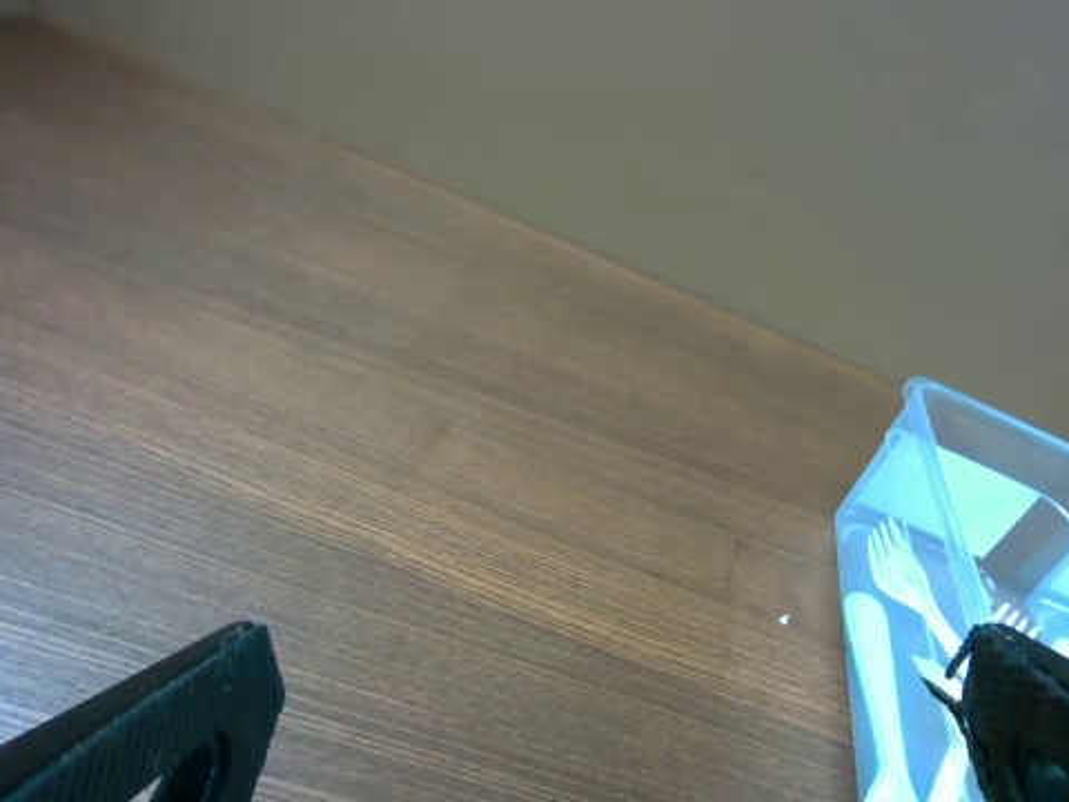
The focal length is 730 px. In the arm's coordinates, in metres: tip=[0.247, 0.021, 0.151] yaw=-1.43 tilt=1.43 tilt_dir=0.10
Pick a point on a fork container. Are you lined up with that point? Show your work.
Fork container: pixel (996, 497)
Going straight down, the gripper lands: below the picture
Gap right in the picture ≈ 0.268 m
Gap up in the picture ≈ 0.256 m
Picture right, in the arm's axes = (cos(yaw), sin(yaw)) = (cos(-1.43), sin(-1.43)) = (0.140, -0.990)
Picture up, in the arm's axes = (-sin(yaw), cos(yaw)) = (0.990, 0.140)
Move = gap right * picture right + gap up * picture up = 0.268 * (0.140, -0.990) + 0.256 * (0.990, 0.140) = (0.291, -0.229) m
Goal = tip + move = (0.247, 0.021) + (0.291, -0.229) = (0.538, -0.208) m
Distance to move = sqrt(0.291^2 + (-0.229)^2) = 0.370 m
Lined up (within 0.02 m)? 0.370 >= 0.02, so no
